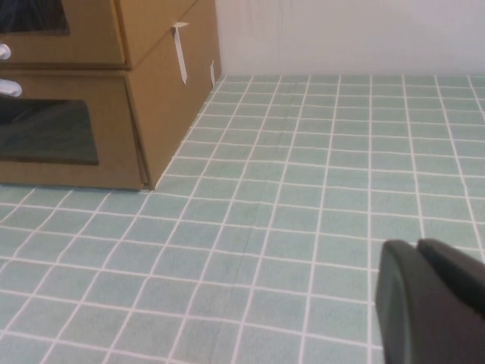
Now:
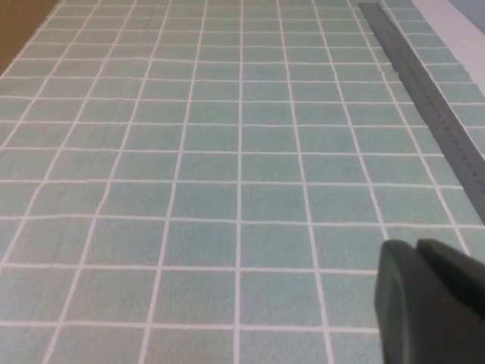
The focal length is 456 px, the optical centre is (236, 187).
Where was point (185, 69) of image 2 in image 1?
[317, 174]
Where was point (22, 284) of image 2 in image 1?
out of view
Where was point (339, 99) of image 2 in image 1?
[469, 218]
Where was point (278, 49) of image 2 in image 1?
[406, 156]
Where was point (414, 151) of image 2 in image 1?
out of view
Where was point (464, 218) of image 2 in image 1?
out of view
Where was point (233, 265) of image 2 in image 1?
out of view
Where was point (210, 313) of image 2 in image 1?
out of view
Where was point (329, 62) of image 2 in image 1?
[459, 174]
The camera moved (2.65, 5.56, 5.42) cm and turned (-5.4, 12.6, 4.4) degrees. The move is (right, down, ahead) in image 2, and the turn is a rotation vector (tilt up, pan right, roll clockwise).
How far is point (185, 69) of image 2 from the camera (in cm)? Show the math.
In image 1: (317, 174)
Lens distortion: small
Without the rotation = (317, 174) rotated by (5.4, -12.6, -4.4) degrees = (213, 129)
Disparity in y = 129 − 69 = 60 px
Pixels from centre = 129 − 187 = -58 px
Depth = (focal length × move down − pixels from centre × move ahead) / disparity = (456 × 5.56 − (-58) × 5.42) / 60 = (2535.36 − (-314.36)) / 60 = 2849.72 / 60 = 47.5 cm
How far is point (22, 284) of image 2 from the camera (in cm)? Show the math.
In image 1: out of view, so can't triangulate
Depth ≈ 26.8 cm
